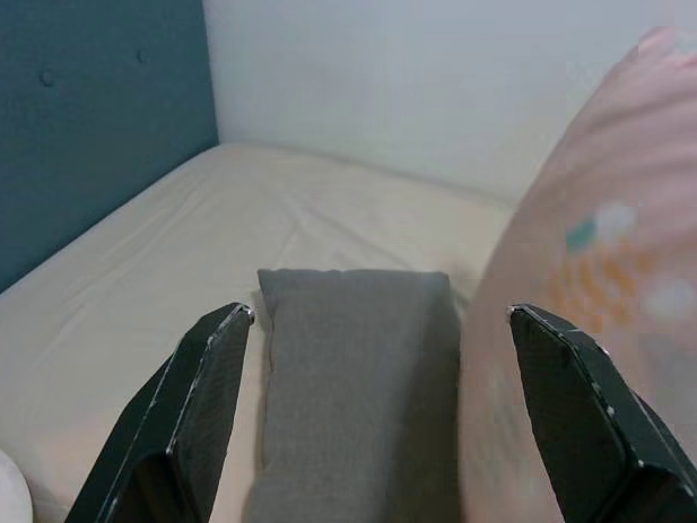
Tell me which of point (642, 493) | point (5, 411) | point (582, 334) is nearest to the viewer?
point (642, 493)

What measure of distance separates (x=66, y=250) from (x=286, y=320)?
499 mm

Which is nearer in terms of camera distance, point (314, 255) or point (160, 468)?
point (160, 468)

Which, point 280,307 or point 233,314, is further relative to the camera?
point 280,307

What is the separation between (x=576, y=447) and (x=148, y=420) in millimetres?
71

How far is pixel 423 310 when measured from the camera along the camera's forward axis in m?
0.609

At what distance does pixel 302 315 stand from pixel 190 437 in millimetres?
518

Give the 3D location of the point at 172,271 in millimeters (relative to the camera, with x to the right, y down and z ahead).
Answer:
(-300, 18, 791)

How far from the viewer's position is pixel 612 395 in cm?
7.6

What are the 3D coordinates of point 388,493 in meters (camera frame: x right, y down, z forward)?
(0.037, 0.219, 0.436)

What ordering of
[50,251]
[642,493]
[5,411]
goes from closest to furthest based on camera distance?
1. [642,493]
2. [5,411]
3. [50,251]

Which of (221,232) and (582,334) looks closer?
(582,334)

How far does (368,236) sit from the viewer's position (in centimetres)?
86.6

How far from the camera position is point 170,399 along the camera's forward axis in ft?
0.245

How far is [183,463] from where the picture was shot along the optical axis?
0.071 m

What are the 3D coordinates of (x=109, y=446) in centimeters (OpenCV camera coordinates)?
(-3.5, 2.7, 6.8)

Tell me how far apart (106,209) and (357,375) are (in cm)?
65.7

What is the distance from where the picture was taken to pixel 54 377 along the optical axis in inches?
24.17

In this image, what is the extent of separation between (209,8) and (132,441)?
1.146 meters

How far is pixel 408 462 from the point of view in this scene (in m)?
0.460

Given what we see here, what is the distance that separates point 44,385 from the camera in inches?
23.78

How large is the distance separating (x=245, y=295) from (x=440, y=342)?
332mm

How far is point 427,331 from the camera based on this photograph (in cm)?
58.1
